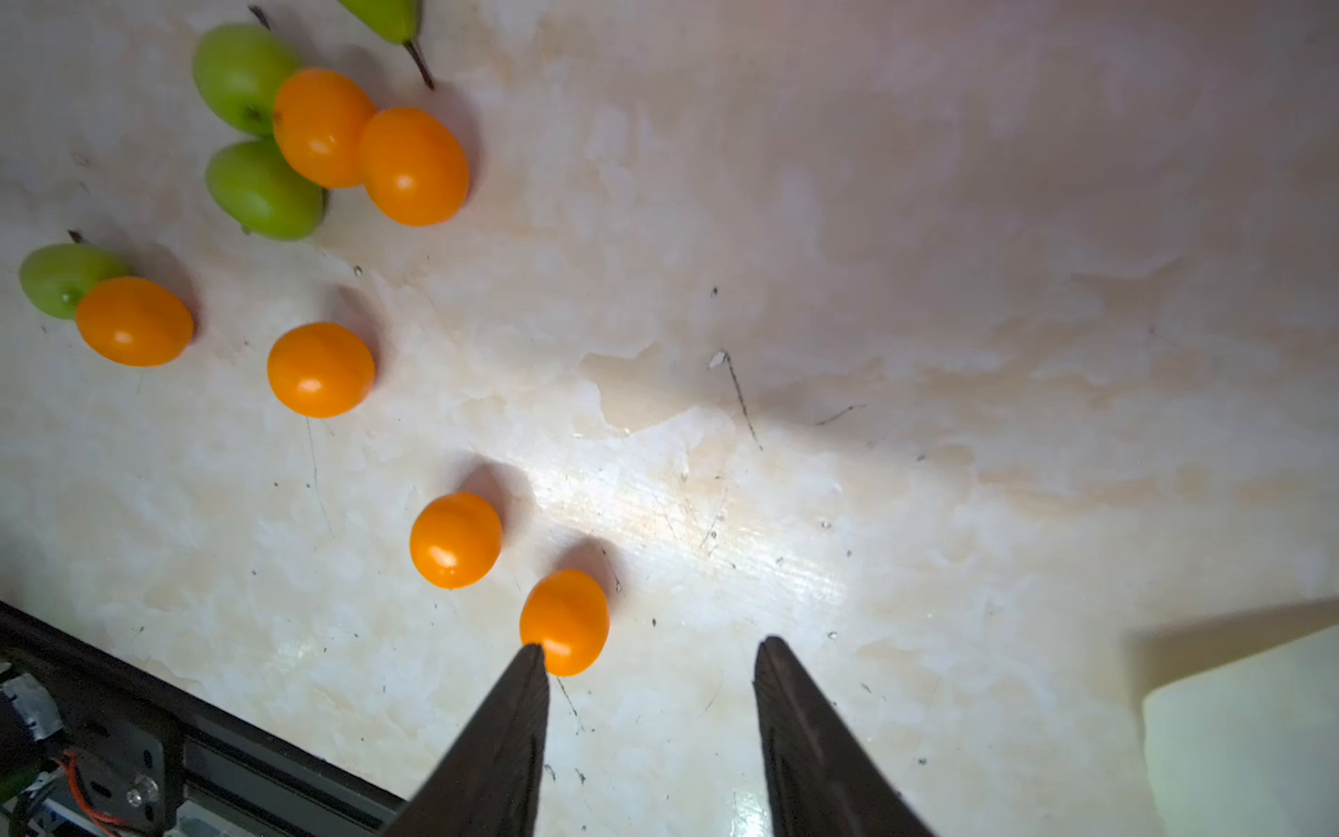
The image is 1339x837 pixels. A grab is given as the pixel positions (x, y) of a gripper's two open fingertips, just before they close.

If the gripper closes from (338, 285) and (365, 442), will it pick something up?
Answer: Yes

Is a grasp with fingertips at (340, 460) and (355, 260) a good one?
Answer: Yes

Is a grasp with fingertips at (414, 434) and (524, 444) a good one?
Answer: No

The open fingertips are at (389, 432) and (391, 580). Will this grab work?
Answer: No

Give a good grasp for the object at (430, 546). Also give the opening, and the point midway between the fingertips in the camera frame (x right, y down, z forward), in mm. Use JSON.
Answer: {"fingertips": [[432, 468], [515, 584]], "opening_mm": 53, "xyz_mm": [-70, 47, 184]}

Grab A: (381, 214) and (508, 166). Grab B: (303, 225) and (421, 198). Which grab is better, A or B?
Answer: A

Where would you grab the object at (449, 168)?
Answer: [[423, 262], [457, 88]]

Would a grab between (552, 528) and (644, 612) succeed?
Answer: No

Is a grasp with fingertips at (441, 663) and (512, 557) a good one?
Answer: No

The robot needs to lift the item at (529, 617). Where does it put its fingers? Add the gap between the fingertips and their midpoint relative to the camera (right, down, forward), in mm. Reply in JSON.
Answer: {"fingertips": [[530, 564], [626, 638]], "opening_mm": 45, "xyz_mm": [-29, 73, 180]}

